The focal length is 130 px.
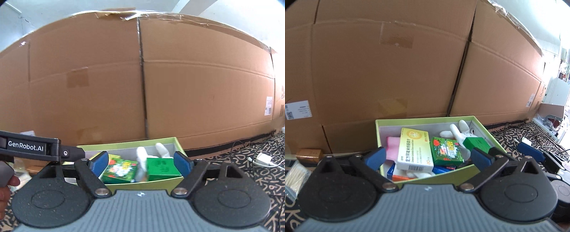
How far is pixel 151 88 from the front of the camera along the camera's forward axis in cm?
34.0

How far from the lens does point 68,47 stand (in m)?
0.282

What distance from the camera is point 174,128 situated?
0.376 m

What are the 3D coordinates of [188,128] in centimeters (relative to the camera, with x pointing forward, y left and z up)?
(38.1, -14.7, -2.2)

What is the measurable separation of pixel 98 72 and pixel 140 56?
0.386 ft

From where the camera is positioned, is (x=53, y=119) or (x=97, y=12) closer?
(x=97, y=12)

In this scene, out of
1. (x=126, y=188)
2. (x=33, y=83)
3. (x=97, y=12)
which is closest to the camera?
(x=126, y=188)

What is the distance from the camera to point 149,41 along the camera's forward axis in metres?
0.309

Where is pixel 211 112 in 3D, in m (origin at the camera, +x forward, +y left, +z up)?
(0.377, -0.226, 0.025)

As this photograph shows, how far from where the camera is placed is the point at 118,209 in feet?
0.144

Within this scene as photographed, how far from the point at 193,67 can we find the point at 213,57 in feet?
0.291

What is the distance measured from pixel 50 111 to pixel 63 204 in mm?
368

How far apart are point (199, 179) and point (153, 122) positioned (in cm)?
30.2

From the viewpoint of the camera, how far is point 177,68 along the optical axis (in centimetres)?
33.3

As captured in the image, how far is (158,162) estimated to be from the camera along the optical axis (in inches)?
10.20

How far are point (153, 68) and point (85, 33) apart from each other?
21.5 centimetres

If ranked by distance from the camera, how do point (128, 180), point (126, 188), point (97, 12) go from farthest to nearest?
point (97, 12), point (128, 180), point (126, 188)

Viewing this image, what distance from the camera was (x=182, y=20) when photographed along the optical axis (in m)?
0.301

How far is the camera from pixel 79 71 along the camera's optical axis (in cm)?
30.7

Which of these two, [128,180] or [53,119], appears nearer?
[128,180]

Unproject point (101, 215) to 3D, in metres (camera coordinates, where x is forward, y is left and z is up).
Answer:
(0.039, 0.015, -0.036)

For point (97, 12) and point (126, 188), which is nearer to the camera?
point (126, 188)

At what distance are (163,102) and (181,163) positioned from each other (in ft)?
0.857
